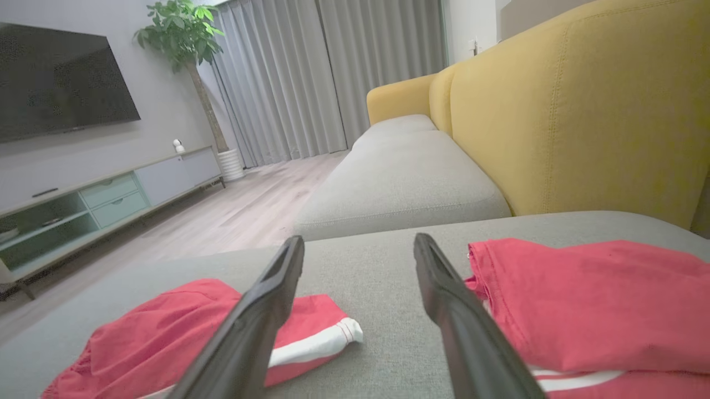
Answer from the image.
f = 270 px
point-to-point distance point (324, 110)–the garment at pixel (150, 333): 3.80 m
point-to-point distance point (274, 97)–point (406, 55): 1.80 m
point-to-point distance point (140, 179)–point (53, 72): 0.91 m
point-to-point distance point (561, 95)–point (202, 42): 3.58 m
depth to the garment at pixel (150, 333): 0.25 m
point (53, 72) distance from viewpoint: 1.81 m
